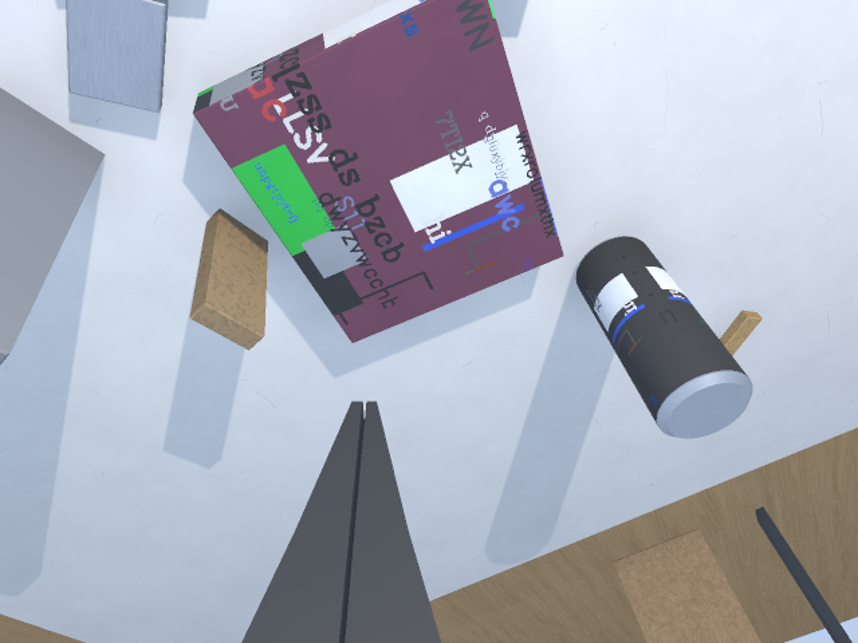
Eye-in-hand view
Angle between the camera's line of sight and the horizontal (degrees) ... 47
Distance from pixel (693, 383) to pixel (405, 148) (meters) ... 0.190
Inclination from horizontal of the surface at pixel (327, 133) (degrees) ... 0
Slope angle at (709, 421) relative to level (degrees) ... 0
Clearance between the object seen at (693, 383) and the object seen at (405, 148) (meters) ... 0.031
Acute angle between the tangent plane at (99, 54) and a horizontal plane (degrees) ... 0
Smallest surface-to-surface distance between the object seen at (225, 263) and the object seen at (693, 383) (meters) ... 0.204
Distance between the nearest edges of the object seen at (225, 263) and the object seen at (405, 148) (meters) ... 0.015
